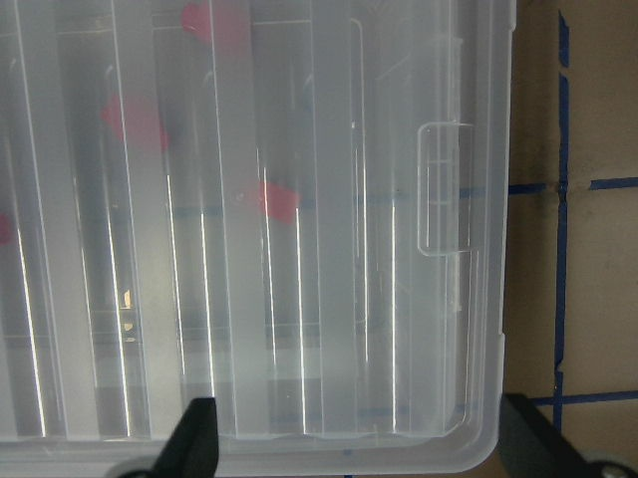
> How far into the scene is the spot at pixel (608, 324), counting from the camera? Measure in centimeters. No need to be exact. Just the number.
50
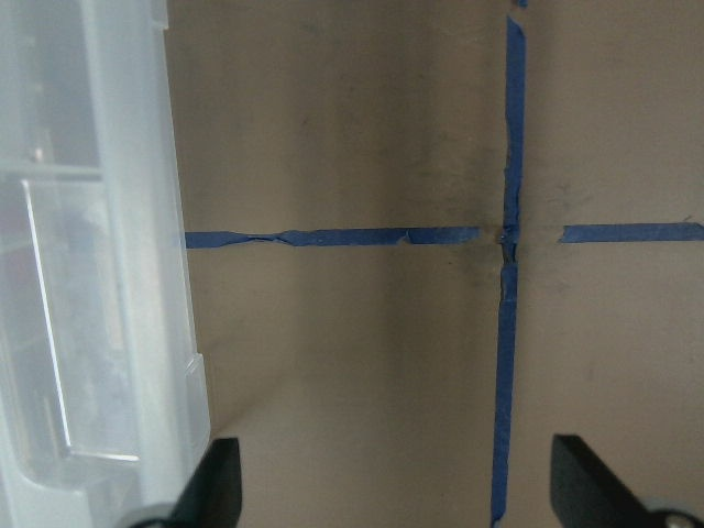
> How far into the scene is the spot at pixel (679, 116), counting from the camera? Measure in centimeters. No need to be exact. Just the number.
27
